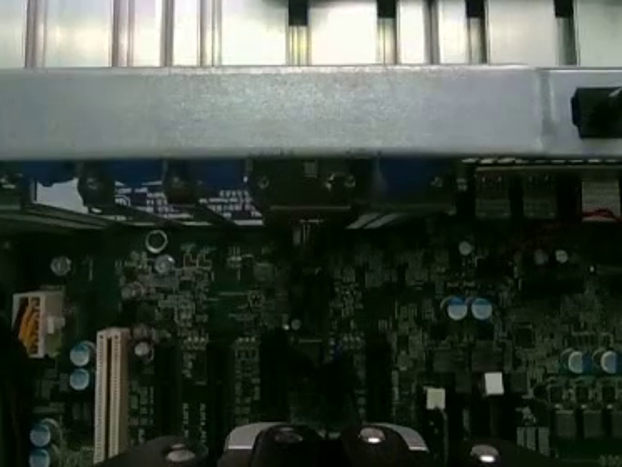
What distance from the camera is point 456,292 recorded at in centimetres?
26.4

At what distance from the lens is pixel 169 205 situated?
171 millimetres

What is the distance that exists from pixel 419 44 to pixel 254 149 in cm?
19.8

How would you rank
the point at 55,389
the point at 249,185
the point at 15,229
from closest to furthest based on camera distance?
1. the point at 249,185
2. the point at 15,229
3. the point at 55,389

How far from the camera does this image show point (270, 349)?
0.261 metres

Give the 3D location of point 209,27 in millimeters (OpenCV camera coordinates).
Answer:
(-46, -92, 287)

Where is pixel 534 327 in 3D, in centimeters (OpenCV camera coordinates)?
(8.7, 3.6, 26.3)

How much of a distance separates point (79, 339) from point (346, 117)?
0.606 ft

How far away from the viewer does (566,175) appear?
24.5 cm

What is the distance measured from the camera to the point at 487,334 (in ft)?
0.862

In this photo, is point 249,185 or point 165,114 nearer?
point 165,114

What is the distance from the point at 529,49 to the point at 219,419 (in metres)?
0.206

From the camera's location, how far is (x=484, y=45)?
0.292 metres

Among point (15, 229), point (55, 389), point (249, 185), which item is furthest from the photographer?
point (55, 389)

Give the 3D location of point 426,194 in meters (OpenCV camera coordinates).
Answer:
(0.027, -0.009, 0.155)

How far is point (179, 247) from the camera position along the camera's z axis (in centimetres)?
26.3

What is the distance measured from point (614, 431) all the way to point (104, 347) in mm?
197

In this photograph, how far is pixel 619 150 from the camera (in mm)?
117

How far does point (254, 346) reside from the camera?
0.857 feet

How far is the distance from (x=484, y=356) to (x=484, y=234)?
0.155ft

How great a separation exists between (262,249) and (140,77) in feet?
0.504

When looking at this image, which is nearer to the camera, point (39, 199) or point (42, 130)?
point (42, 130)
